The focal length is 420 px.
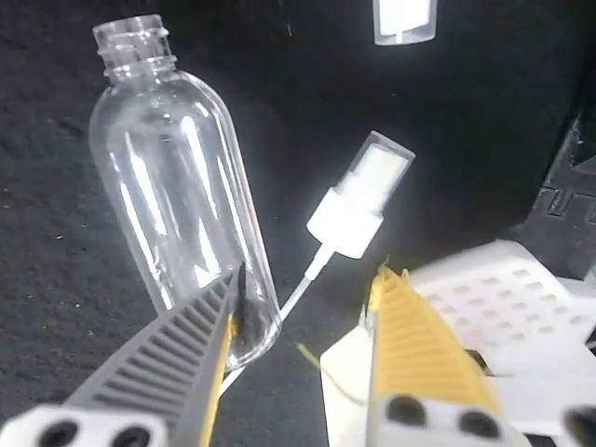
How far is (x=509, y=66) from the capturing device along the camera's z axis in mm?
146

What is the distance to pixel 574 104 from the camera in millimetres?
150

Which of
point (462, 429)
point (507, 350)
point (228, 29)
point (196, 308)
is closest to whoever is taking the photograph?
point (462, 429)

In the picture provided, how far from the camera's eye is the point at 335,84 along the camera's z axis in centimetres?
15.1

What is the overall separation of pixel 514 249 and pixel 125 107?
14.8 cm

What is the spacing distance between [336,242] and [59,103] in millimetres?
116

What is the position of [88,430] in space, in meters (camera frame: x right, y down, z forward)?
(-0.033, 0.034, 0.070)

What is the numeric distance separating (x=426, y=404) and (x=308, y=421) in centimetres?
15.4

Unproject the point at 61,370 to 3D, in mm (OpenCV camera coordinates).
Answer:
(-112, 74, 212)

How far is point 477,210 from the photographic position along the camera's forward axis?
0.548 ft

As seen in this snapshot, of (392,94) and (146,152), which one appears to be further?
(392,94)

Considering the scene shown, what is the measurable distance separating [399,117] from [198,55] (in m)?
0.075

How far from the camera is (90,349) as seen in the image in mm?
206

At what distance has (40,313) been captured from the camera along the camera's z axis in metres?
0.199

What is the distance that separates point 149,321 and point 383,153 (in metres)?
0.131

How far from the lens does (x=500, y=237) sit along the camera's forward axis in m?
0.171

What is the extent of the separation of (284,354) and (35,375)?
0.128 meters

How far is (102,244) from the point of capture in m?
0.183

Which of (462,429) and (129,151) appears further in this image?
(129,151)

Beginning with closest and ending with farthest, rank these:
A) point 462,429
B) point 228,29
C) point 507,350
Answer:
point 462,429 < point 228,29 < point 507,350

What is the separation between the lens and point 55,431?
0.228 ft

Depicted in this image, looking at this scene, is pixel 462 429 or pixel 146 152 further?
pixel 146 152

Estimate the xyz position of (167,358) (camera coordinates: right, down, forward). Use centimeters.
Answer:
(-2.7, 3.0, 9.4)
